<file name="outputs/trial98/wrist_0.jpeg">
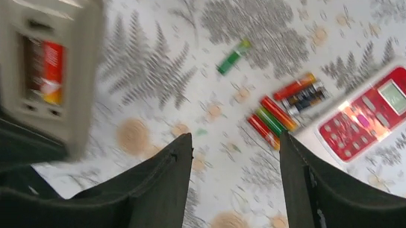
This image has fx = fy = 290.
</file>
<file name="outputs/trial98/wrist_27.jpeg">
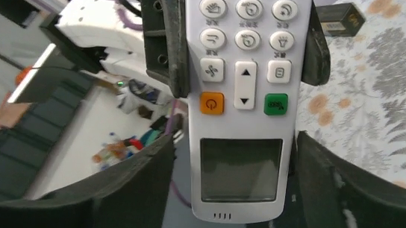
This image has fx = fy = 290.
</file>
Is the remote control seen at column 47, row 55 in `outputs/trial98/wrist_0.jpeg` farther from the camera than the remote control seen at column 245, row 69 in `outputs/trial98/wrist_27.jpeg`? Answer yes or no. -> yes
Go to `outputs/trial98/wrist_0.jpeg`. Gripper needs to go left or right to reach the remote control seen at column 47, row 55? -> left
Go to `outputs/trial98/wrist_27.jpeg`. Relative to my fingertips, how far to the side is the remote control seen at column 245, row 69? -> 0.4 cm to the right
